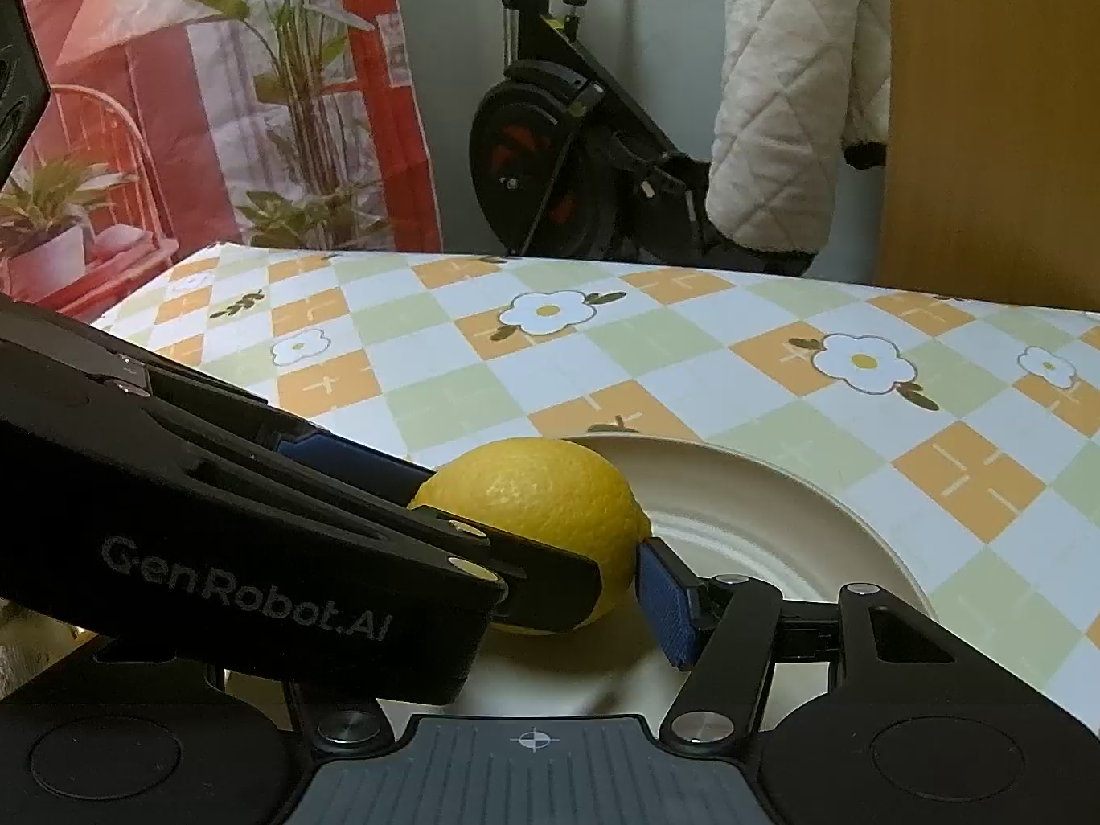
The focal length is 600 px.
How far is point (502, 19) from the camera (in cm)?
131.8
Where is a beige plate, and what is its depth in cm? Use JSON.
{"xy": [726, 511], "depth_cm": 18.7}
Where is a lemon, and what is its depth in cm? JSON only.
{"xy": [552, 493], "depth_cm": 13.6}
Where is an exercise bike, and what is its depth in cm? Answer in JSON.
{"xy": [575, 173], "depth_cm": 111.9}
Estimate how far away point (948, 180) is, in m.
0.372
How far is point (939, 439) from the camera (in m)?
0.215
